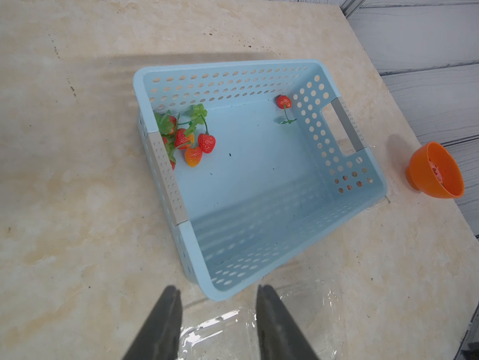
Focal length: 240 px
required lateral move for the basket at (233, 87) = Right.
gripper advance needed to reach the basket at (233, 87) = 26.6 centimetres.
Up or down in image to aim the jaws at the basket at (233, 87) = Up.
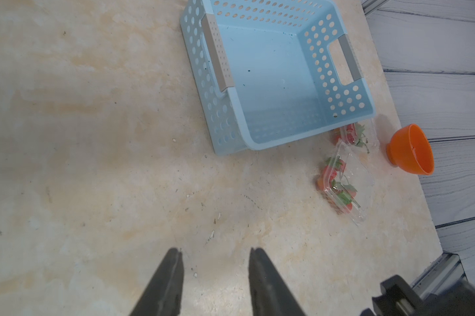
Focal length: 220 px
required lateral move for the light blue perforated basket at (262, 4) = Right.
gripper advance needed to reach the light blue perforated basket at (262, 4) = 32.1 centimetres.
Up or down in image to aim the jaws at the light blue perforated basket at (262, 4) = Up.
